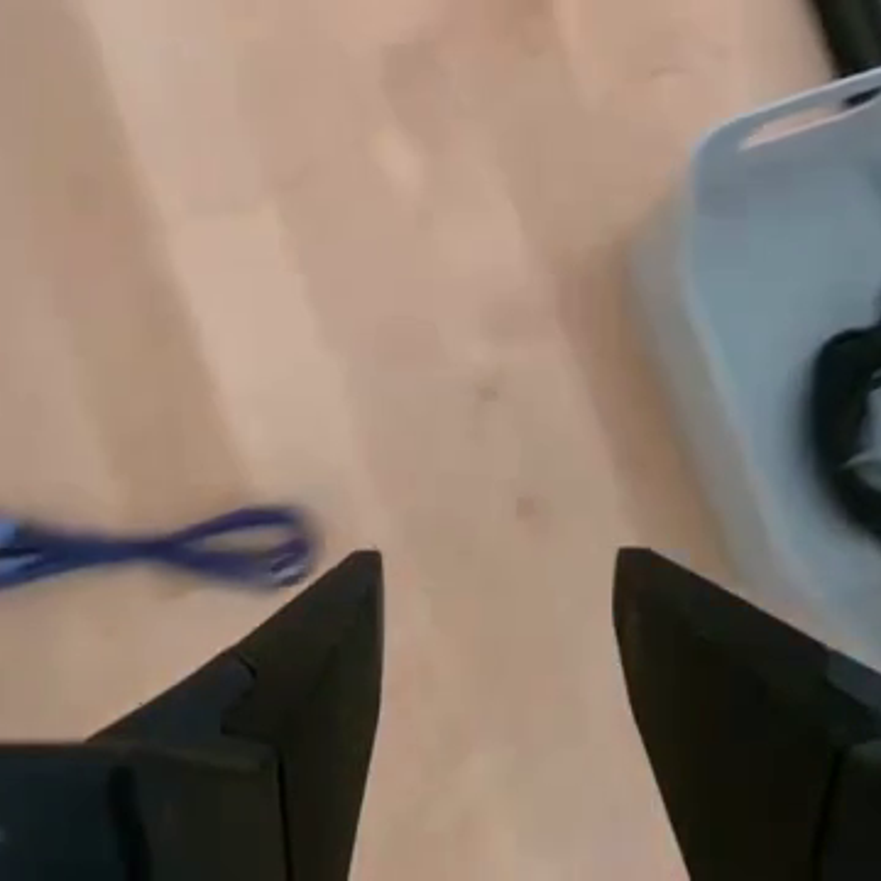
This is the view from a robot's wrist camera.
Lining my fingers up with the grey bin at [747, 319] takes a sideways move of 12.6 cm to the right.
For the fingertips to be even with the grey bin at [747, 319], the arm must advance 23.4 cm.
